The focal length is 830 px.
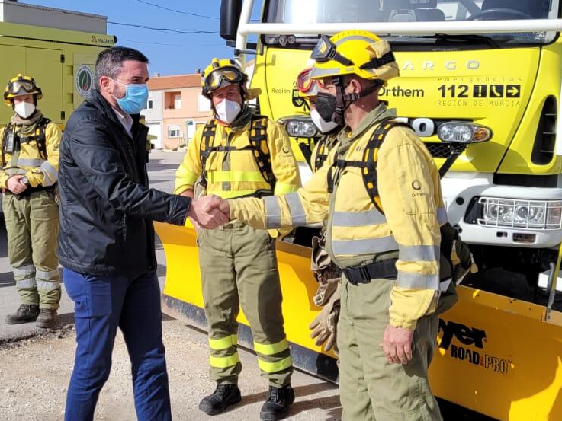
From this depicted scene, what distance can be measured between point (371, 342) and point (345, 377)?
0.24 m

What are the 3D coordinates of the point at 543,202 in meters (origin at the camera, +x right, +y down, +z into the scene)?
(1.41, -0.05, 4.65)

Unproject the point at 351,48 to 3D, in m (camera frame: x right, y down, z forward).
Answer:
(0.25, -0.58, 3.00)

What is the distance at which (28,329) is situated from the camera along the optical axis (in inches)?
229

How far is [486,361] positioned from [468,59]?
5.70ft

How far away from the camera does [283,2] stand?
5440mm

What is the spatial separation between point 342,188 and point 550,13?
2514 mm

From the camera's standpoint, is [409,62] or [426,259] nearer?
[426,259]

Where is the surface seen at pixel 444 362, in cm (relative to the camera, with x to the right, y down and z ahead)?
(80, 75, 421)

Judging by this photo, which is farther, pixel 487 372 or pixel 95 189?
pixel 487 372

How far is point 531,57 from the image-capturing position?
4.73 meters

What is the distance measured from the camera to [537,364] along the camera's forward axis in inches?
149

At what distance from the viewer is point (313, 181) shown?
140 inches

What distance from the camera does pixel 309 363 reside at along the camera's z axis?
4781 mm

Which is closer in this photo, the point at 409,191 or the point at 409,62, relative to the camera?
the point at 409,191

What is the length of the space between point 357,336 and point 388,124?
78 centimetres

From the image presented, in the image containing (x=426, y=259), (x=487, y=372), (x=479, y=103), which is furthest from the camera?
(x=479, y=103)

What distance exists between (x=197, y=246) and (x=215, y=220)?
195cm

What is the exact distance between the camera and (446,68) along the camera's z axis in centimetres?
478

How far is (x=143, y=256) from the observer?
137 inches

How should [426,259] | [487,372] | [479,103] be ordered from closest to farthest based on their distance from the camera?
1. [426,259]
2. [487,372]
3. [479,103]

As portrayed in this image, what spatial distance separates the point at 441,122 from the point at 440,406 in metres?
1.56

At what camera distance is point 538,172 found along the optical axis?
4.70 m
